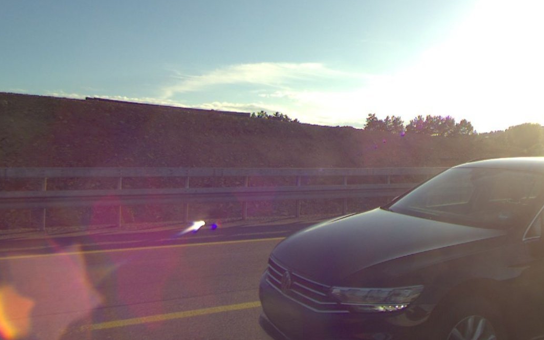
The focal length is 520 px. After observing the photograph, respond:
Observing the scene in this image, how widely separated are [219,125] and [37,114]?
19.8 ft

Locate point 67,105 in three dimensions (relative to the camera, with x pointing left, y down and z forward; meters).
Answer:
(6.97, -2.18, 19.04)

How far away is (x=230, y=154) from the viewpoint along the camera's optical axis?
19.1 metres

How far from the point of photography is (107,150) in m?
17.5

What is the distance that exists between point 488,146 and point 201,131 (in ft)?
49.5

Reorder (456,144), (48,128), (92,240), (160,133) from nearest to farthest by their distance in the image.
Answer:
(92,240) → (48,128) → (160,133) → (456,144)

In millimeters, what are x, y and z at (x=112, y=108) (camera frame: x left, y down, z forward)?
(5645, -2166, 19570)

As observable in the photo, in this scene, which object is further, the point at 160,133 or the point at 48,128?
the point at 160,133

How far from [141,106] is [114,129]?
218 centimetres

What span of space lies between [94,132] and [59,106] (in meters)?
1.82

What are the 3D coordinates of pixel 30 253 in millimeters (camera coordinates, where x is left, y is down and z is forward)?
(3385, 1126, 7931)

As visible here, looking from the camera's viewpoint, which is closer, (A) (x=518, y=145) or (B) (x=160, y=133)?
(B) (x=160, y=133)

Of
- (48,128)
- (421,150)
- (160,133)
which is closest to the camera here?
(48,128)

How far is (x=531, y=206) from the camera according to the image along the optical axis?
5268mm

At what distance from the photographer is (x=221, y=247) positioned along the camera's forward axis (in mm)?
8206

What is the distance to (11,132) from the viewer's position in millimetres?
17035

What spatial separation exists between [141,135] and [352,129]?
924cm

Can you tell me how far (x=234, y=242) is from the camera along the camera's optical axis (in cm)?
845

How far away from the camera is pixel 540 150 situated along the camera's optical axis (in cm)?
2755

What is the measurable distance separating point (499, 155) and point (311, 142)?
33.7ft

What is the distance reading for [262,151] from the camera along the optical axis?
20.0 metres

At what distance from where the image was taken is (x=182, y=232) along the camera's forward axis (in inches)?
380

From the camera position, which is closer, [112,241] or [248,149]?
[112,241]
